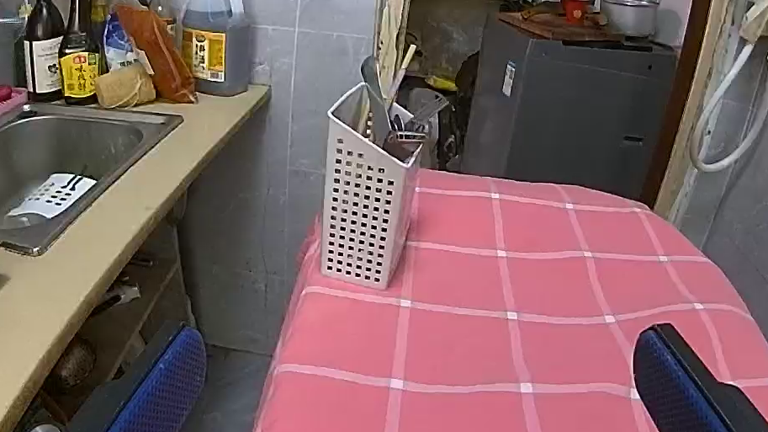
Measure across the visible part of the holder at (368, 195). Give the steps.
Actual span ≈ 7.9 cm
Edges: (325, 183), (413, 188)
Apparent span = √((413 − 325)² + (188 − 183)²) = 88 px
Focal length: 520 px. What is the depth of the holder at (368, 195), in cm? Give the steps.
Distance from the camera = focal length × actual span ÷ apparent span = 520 × 7.9 ÷ 88 = 46.7 cm
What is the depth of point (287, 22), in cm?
96.0
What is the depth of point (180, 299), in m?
1.101
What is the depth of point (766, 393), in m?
0.378
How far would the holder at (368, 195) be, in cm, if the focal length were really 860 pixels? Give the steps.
Distance from the camera = focal length × actual span ÷ apparent span = 860 × 7.9 ÷ 88 = 77.2 cm
